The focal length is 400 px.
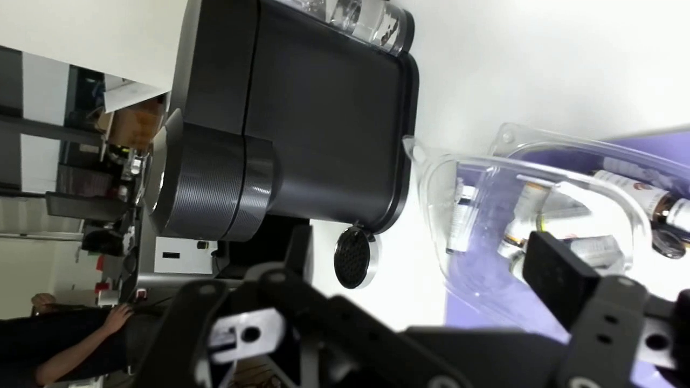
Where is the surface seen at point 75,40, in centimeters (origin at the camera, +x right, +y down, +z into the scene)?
(-106.7, -60.7, 155.7)

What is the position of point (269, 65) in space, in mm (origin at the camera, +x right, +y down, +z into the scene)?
(-89, -150, 457)

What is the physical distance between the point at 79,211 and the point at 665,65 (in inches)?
93.86

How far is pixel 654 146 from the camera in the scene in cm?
31.2

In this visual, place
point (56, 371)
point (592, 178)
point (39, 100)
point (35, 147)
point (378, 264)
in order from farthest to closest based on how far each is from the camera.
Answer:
1. point (35, 147)
2. point (39, 100)
3. point (56, 371)
4. point (378, 264)
5. point (592, 178)

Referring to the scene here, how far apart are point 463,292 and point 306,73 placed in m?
0.318

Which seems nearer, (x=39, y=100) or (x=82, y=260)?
(x=39, y=100)

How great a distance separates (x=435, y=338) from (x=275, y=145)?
386 millimetres

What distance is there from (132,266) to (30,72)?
1311 mm

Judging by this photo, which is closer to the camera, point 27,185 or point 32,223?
point 27,185

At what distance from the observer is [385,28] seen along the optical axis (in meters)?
0.558

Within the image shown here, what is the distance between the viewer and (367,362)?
0.254ft

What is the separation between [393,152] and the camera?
54.9cm

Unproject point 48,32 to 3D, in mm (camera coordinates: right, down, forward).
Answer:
(-1134, -620, 1506)

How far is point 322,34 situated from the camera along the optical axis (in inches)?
19.89

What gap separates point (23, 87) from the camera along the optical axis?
231.3 cm

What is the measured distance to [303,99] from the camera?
48.0 centimetres

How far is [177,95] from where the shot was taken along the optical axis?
442 millimetres

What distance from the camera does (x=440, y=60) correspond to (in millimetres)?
520

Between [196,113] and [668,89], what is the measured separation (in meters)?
0.416

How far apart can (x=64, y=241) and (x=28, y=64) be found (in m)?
2.188

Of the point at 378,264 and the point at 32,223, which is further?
the point at 32,223

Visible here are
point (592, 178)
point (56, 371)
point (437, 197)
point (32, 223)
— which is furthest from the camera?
point (32, 223)
